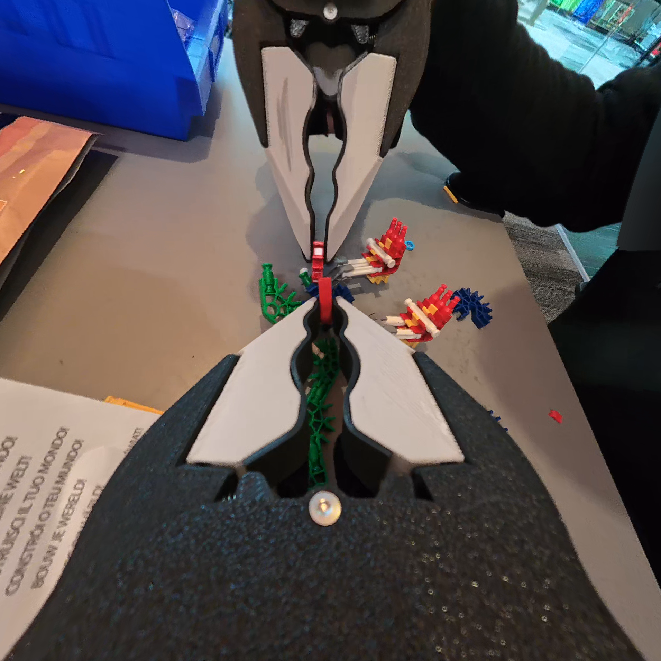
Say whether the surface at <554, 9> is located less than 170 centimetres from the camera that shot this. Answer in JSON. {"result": false}
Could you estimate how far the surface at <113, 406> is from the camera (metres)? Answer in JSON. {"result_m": 0.12}
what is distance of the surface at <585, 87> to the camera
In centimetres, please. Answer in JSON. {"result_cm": 25}
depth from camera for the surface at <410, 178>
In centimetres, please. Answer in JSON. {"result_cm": 31}
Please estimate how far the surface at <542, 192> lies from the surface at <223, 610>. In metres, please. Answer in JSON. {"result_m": 0.39}
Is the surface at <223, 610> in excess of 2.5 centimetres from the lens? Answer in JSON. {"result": true}
